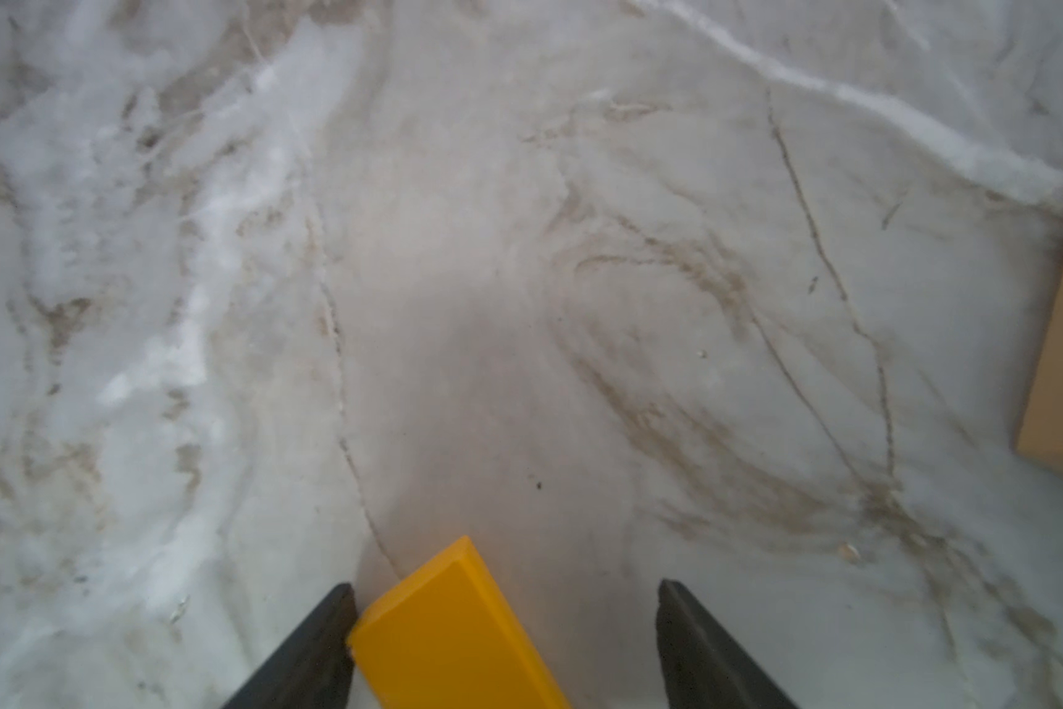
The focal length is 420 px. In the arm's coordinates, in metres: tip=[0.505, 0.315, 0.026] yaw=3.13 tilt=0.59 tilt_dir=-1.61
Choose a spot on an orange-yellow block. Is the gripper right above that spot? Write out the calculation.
Orange-yellow block: at (446, 658)
Spot straight below the gripper: (512, 599)
Gap right in the image ≈ -0.013 m
Gap up in the image ≈ -0.003 m
Image right, in the arm's axes = (cos(yaw), sin(yaw)) = (cos(3.13), sin(3.13)) = (-1.000, 0.012)
Image up, in the arm's axes = (-sin(yaw), cos(yaw)) = (-0.012, -1.000)
Move = gap right * image right + gap up * image up = -0.013 * (-1.000, 0.012) + (-0.003) * (-0.012, -1.000) = (0.013, 0.003) m
New position = tip + move = (0.505, 0.315) + (0.013, 0.003) = (0.518, 0.318) m
Length of the move = sqrt(0.013^2 + 0.003^2) = 0.013 m
Lined up (within 0.02 m)? 0.013 < 0.02, so yes
